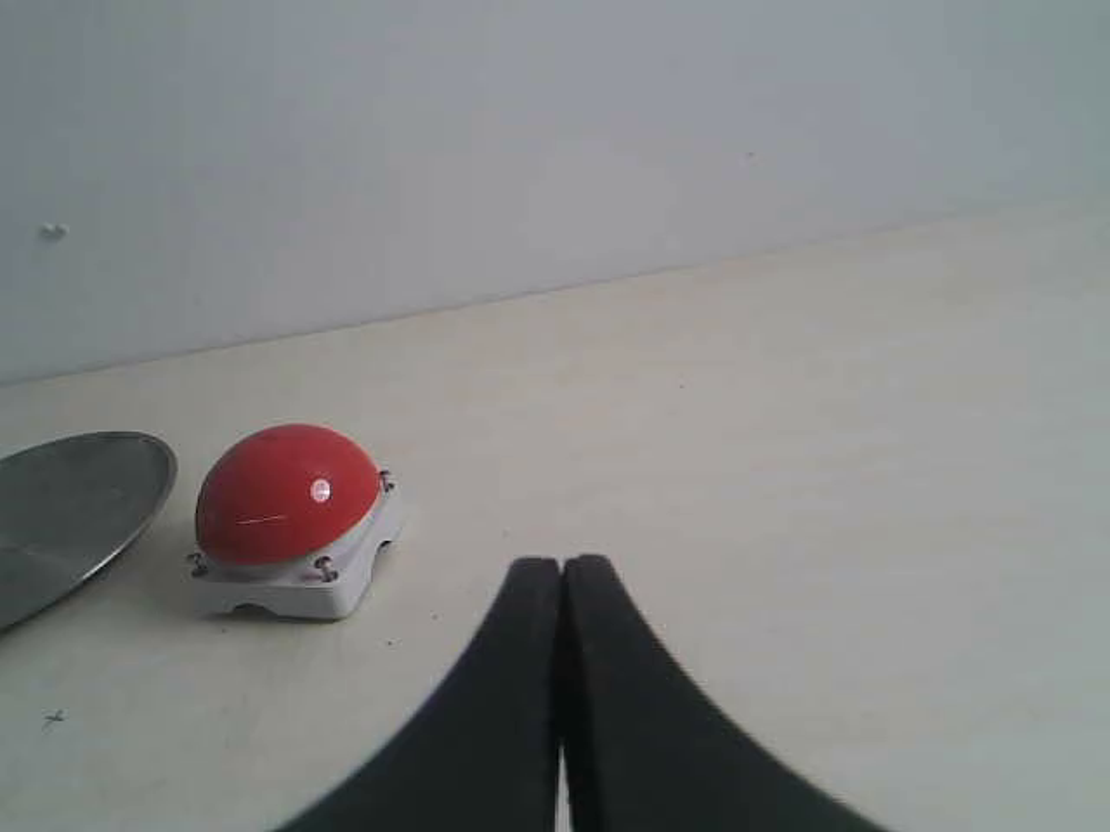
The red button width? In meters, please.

0.100 m

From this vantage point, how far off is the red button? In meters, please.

0.403 m

